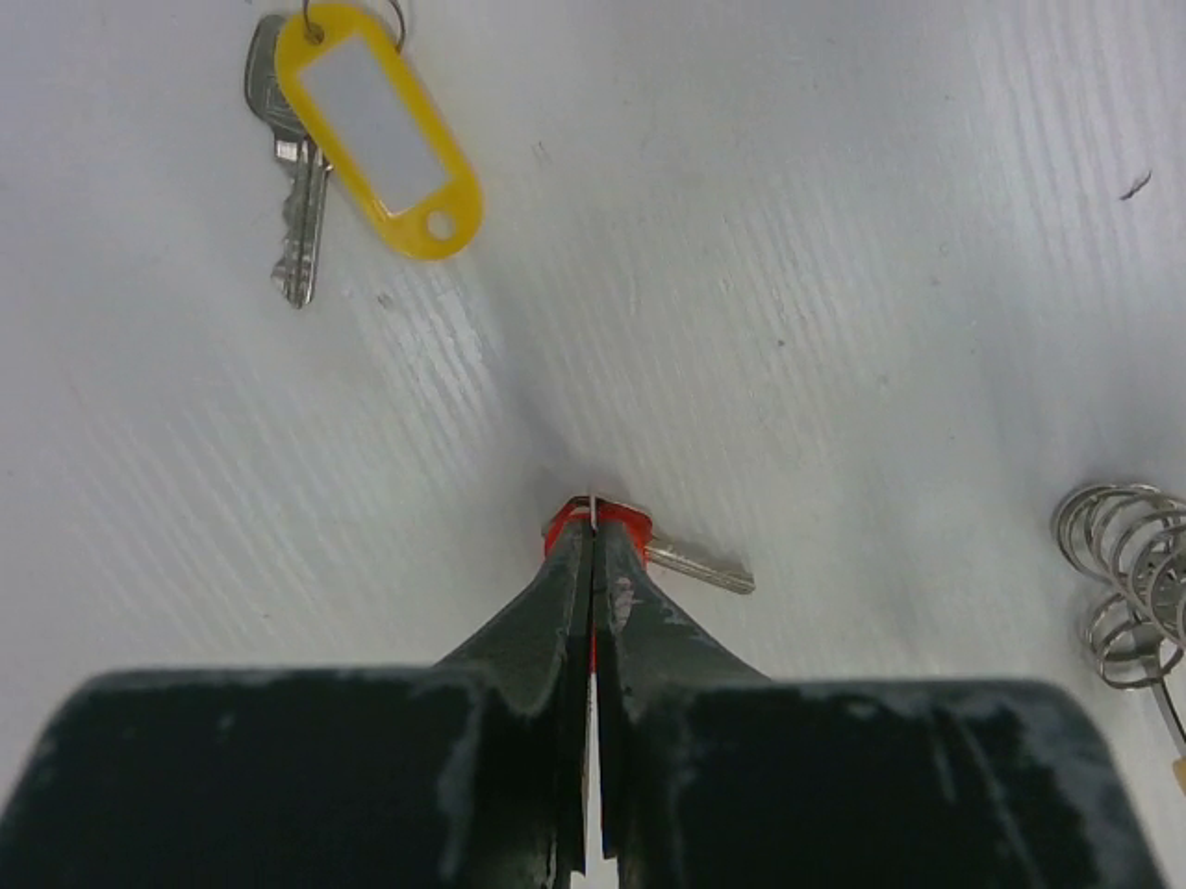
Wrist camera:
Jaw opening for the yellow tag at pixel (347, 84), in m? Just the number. 0.022
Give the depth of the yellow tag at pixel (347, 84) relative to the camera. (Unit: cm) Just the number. 13.2
